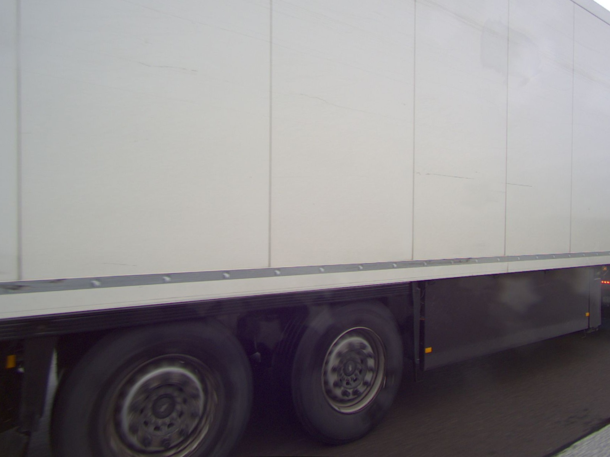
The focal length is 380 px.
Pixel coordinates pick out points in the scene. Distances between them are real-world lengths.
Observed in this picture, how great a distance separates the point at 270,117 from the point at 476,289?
2.48 meters

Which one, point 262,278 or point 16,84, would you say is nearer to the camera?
point 16,84

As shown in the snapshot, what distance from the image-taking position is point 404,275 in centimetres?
282

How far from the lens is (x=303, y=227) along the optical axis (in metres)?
2.32

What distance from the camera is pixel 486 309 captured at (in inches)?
122

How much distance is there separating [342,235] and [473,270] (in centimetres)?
134

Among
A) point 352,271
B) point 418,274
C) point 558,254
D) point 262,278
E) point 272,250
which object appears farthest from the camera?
point 558,254

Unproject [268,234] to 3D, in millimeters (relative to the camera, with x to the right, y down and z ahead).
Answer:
(-215, 32, 2229)

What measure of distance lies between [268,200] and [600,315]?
4.27 meters

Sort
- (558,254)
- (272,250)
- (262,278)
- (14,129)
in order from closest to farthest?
(14,129)
(262,278)
(272,250)
(558,254)

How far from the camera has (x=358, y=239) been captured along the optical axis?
2602mm

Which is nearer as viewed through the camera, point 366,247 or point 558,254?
point 366,247

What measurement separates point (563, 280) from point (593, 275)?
429mm

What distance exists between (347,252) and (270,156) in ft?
2.53

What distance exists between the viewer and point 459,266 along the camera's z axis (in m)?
3.16

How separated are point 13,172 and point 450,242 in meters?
2.95

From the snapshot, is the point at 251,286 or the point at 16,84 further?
the point at 251,286

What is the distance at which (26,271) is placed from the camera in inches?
63.0

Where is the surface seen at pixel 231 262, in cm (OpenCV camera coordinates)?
(-40, 18, 206)

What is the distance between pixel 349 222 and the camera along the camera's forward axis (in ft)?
8.23

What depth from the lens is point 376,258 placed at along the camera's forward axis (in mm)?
2702

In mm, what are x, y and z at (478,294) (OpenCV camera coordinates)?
(1509, 549, 3313)

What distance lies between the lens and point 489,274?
331 centimetres
